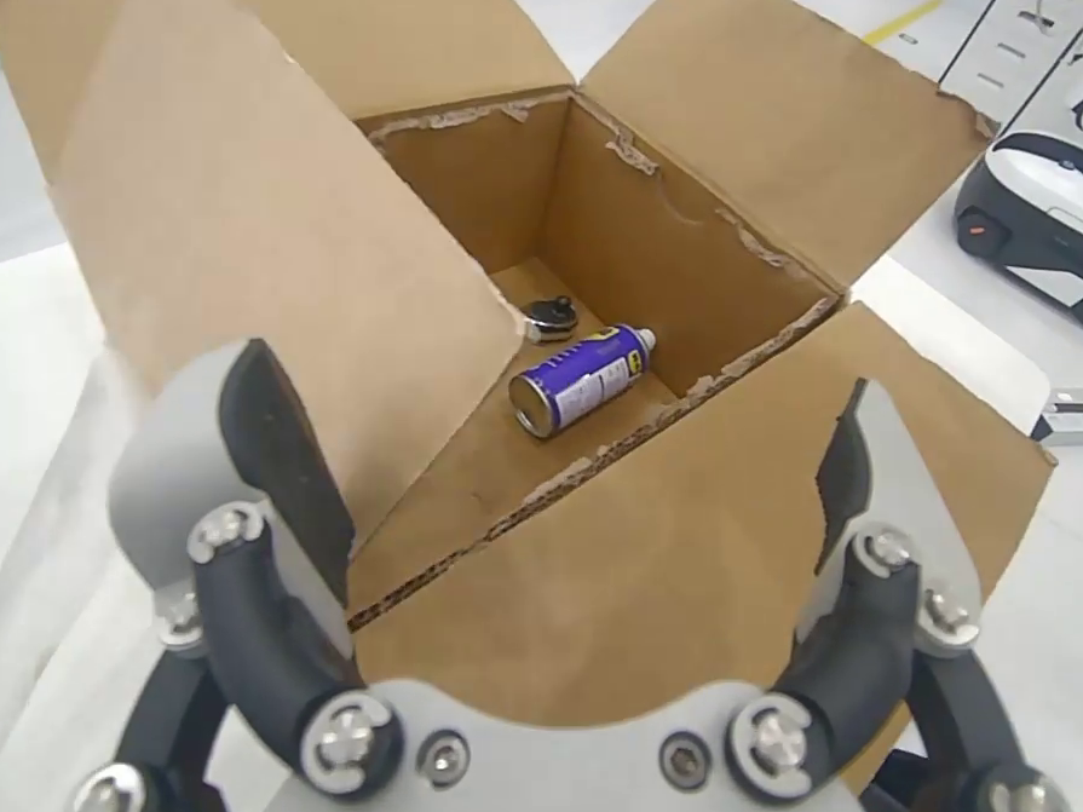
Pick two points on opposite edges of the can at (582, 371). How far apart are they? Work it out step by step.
Physical size: about 4.5 cm
Edges: (567, 347), (603, 405)
Apparent size = sqrt((603 - 567)^2 + (405 - 347)^2) = 68 px
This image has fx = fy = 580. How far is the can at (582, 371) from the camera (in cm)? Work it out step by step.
Depth = focal length * physical size / apparent size = 580 * 4.5 / 68 = 38.4 cm
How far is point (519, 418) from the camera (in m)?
0.39
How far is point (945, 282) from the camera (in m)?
1.78
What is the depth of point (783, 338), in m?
0.28
